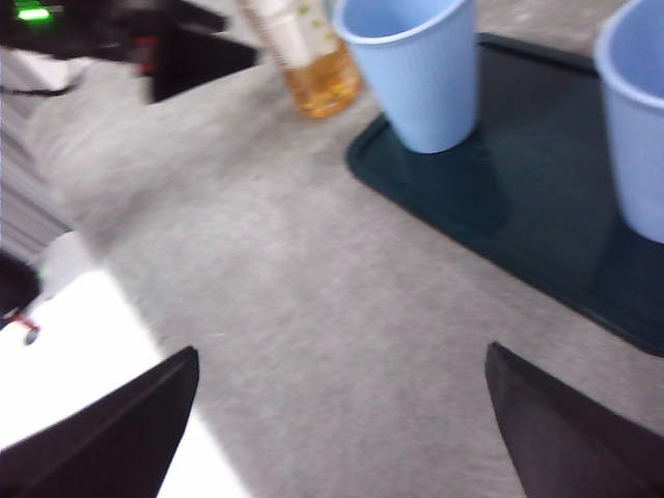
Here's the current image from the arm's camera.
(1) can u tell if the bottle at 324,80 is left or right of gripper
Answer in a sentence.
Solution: Relative to the gripper, the bottle at 324,80 is on the left.
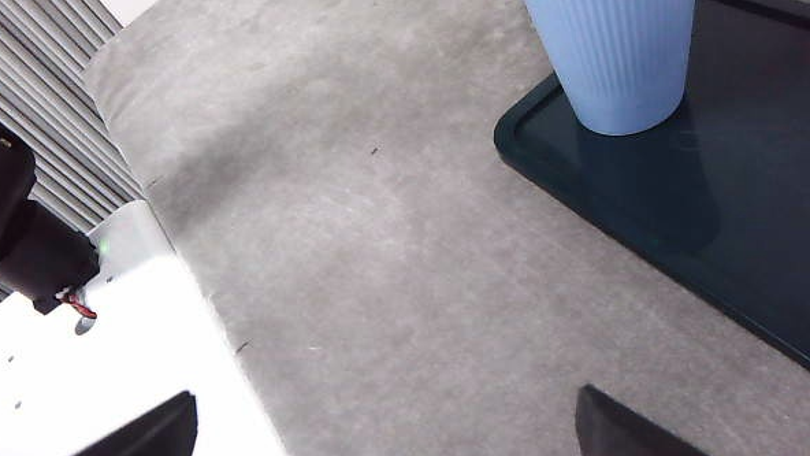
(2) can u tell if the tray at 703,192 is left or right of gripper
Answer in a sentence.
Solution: Relative to the gripper, the tray at 703,192 is on the right.
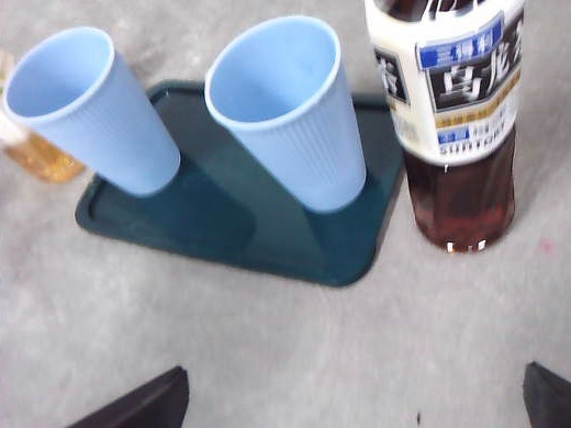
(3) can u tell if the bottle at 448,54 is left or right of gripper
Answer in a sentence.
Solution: Relative to the gripper, the bottle at 448,54 is on the right.
